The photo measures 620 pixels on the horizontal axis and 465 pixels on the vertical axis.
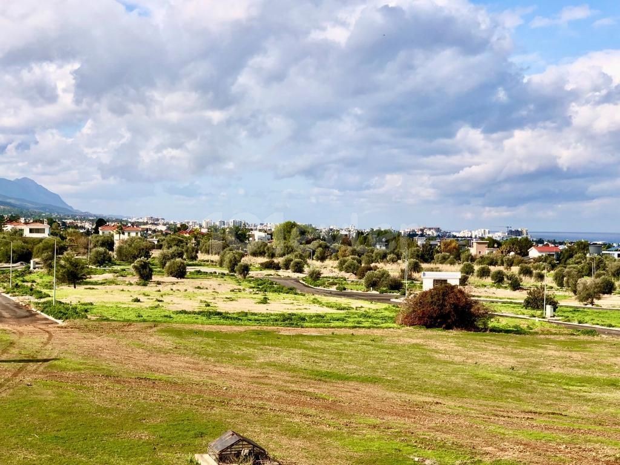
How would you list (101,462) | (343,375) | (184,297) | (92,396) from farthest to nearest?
1. (184,297)
2. (343,375)
3. (92,396)
4. (101,462)

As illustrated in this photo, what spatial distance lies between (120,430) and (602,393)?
21.0 m

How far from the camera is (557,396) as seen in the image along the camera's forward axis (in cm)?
2570

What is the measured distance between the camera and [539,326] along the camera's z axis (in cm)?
5156

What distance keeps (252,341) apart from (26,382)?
15708mm

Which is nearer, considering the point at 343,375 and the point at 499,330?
the point at 343,375

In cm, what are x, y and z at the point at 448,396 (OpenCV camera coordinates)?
(588, 698, 2495)

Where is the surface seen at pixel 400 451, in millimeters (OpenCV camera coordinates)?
(2665, 6444, 17297)

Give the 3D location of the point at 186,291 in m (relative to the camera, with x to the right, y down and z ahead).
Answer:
(-15.51, 7.43, 73.94)

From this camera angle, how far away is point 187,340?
37.3 metres

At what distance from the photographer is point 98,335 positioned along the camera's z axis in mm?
37906

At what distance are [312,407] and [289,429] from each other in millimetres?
2917

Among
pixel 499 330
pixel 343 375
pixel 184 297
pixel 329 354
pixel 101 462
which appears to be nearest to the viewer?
pixel 101 462

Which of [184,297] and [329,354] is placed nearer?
[329,354]

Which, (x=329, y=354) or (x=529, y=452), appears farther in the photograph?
(x=329, y=354)

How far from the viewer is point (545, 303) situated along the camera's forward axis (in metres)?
63.3

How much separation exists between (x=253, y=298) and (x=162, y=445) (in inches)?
2070

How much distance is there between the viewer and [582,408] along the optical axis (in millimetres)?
23562

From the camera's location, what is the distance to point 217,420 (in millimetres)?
19953

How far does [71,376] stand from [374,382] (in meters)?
13.5

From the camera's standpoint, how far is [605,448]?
712 inches

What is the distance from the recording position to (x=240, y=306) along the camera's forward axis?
60.6m

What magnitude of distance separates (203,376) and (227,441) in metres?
12.7
